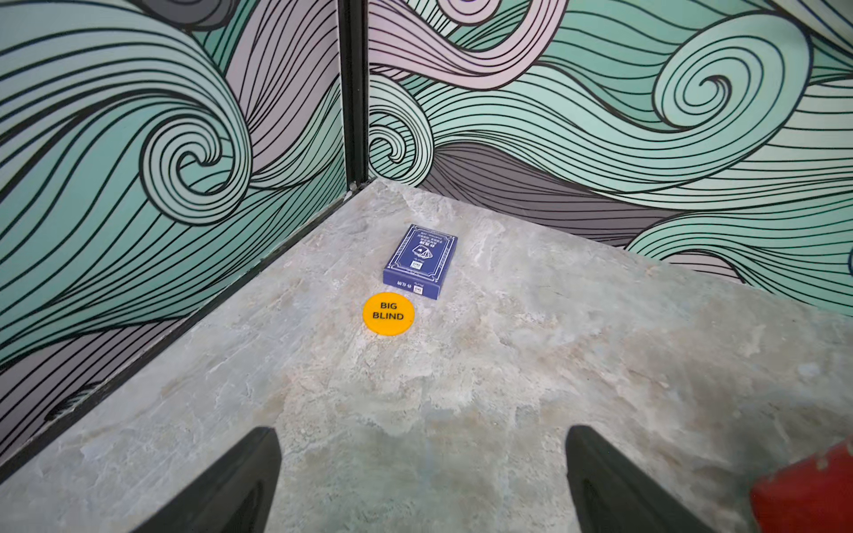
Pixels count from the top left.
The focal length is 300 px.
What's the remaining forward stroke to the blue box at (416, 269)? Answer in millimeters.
207 millimeters
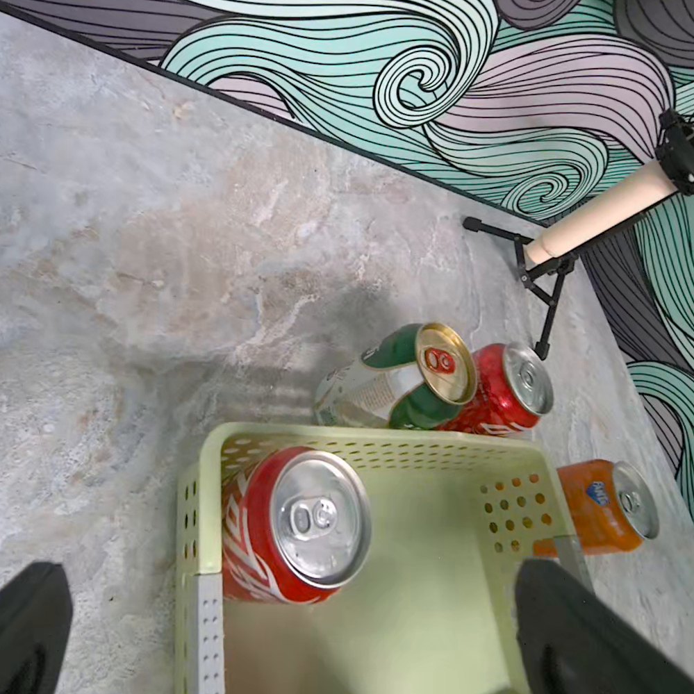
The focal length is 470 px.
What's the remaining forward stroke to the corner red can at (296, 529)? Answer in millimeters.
80 millimeters
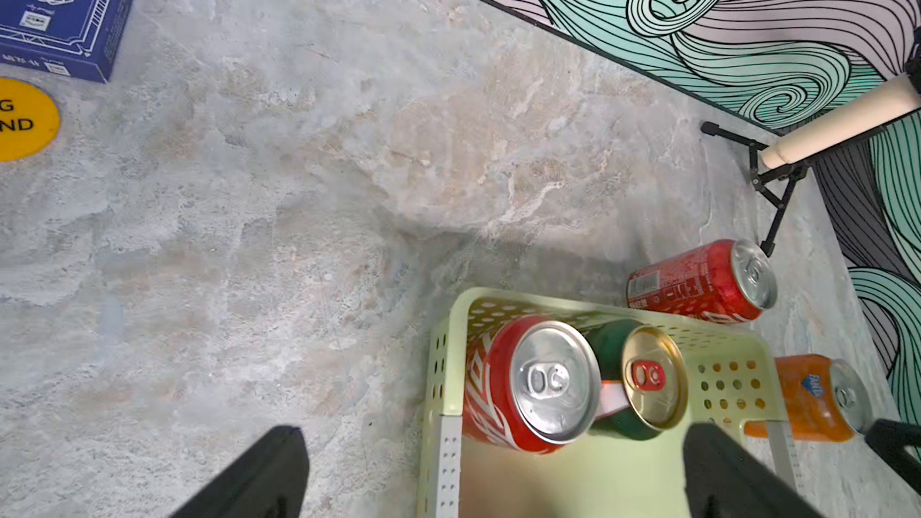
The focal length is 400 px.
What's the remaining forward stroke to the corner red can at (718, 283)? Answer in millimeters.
193 millimeters
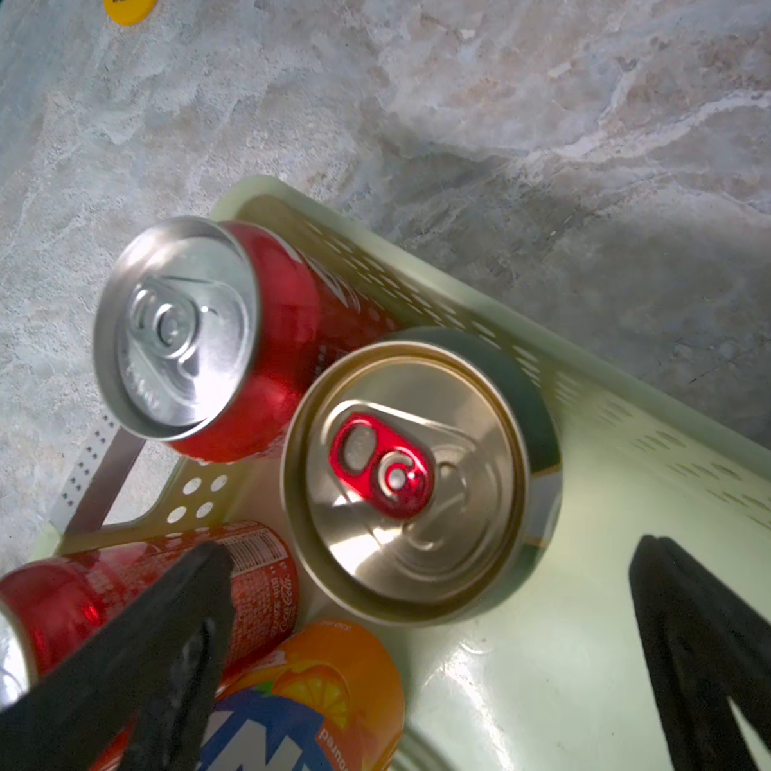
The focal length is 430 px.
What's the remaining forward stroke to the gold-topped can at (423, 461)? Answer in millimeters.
25 millimeters
